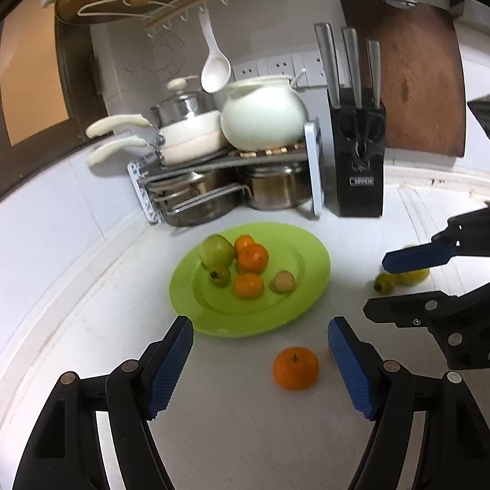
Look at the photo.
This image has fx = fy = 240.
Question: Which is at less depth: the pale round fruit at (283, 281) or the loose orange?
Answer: the loose orange

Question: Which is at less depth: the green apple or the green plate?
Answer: the green plate

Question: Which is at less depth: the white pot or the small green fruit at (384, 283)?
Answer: the small green fruit

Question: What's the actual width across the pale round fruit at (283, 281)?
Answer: 29mm

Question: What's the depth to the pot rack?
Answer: 343mm

